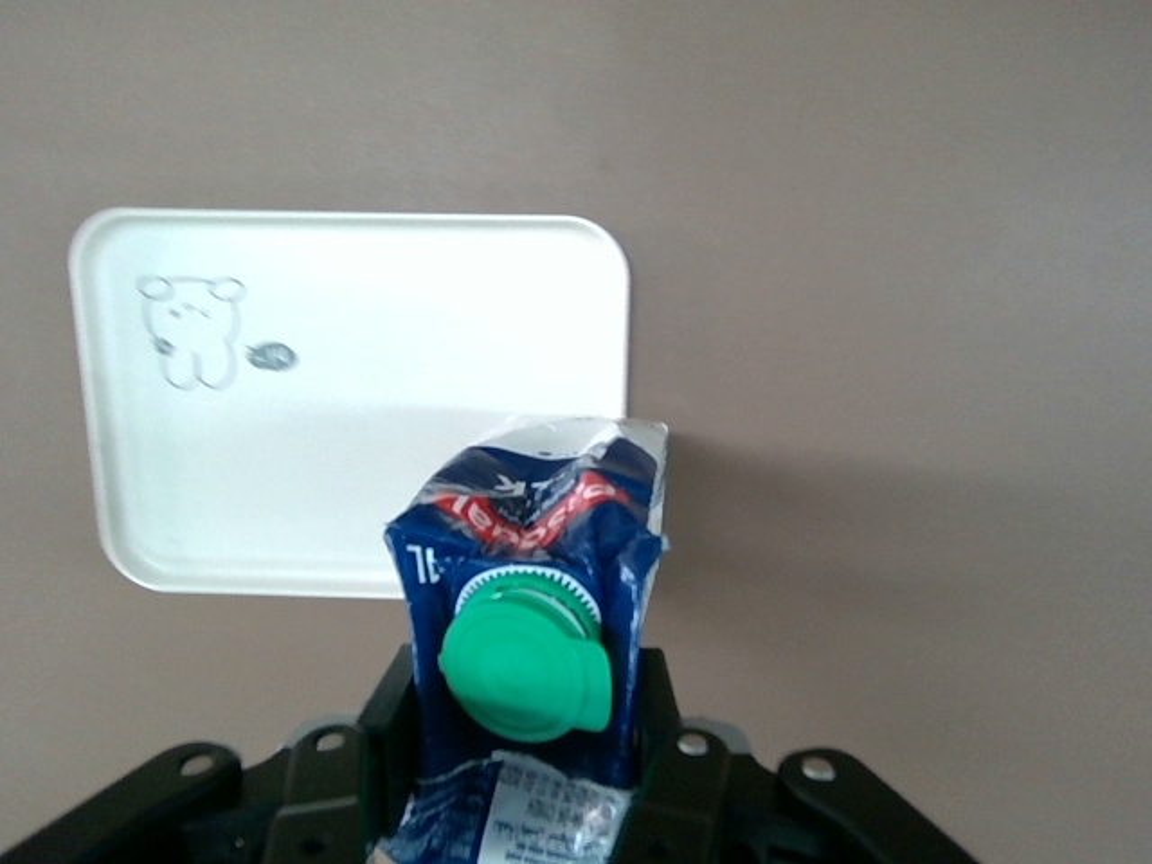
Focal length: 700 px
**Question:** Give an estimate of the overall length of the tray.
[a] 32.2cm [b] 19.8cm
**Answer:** a

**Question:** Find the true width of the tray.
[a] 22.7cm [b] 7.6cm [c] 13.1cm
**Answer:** a

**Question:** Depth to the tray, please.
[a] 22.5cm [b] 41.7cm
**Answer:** b

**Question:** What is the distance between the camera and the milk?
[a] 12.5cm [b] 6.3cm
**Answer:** a

